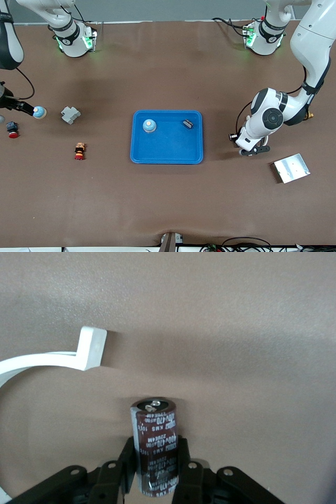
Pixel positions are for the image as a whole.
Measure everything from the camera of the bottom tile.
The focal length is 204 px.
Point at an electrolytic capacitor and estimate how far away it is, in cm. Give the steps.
Position in the image: (154, 433)
Edge pixels: (135, 448), (177, 445)
Span in the image = √((177 - 135)² + (448 - 445)²) = 42 px
Actual span ≈ 2.8 cm
Depth = focal length × actual span / span in the image = 204 × 2.8 / 42 = 13.6 cm
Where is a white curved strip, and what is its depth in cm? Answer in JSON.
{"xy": [84, 351], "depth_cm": 11.5}
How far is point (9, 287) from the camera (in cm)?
12.9
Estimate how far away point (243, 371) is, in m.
0.147
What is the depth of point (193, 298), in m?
0.133
